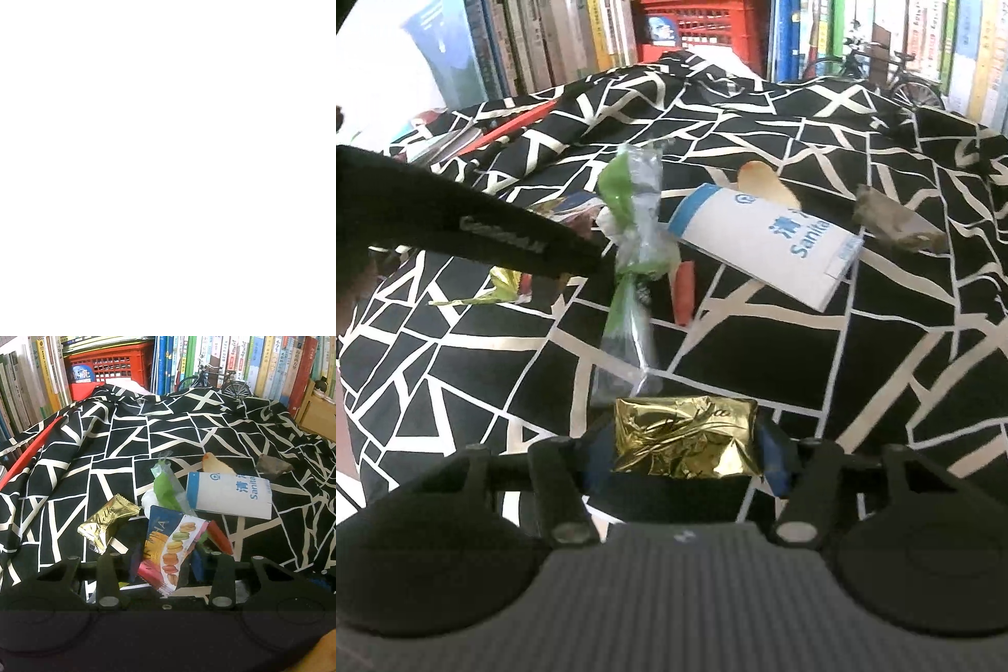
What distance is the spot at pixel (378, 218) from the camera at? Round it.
approx. 7 cm
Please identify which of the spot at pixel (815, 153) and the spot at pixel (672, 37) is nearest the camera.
the spot at pixel (815, 153)
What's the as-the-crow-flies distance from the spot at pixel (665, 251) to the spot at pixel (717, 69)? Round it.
approx. 32 cm
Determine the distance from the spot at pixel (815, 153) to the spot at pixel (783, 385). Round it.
approx. 23 cm
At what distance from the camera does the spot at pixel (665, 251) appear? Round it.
approx. 22 cm
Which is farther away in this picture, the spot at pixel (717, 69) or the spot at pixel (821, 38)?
the spot at pixel (717, 69)
